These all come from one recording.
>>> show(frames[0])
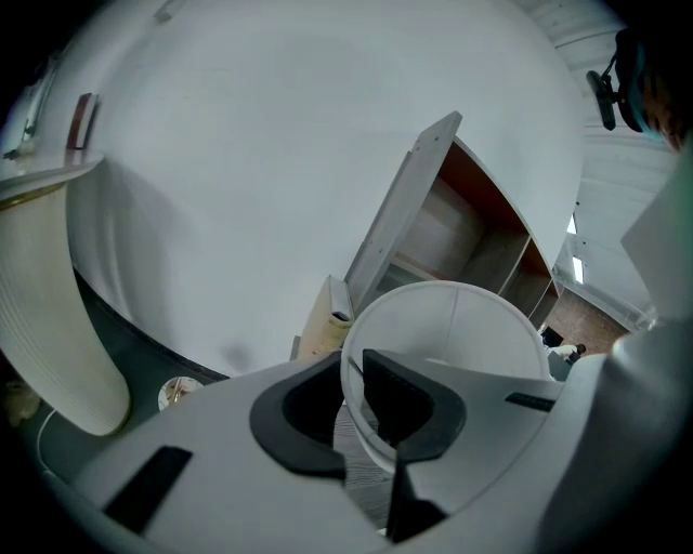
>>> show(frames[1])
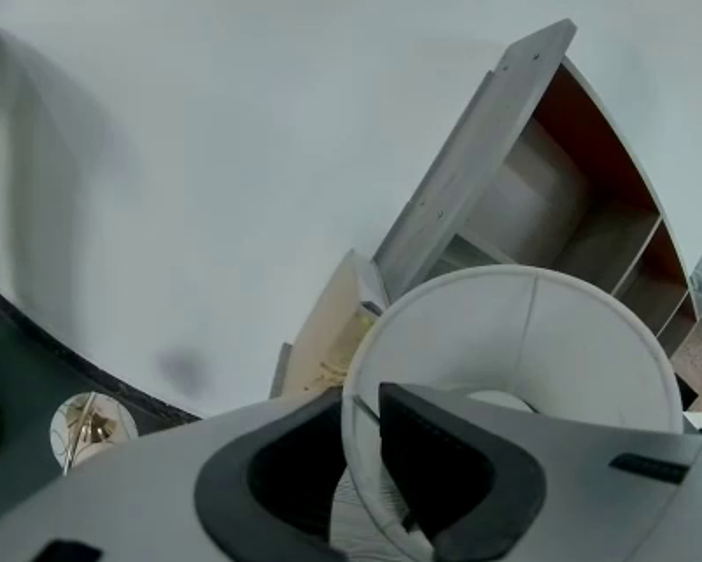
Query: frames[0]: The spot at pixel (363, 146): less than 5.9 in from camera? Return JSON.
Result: {"estimate": false}
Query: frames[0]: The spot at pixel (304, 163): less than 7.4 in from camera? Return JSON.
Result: {"estimate": false}
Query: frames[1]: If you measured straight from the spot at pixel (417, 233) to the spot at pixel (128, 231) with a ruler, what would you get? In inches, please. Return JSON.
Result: {"estimate_in": 18.2}
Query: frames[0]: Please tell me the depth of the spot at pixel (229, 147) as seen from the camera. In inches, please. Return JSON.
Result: {"estimate_in": 9.7}
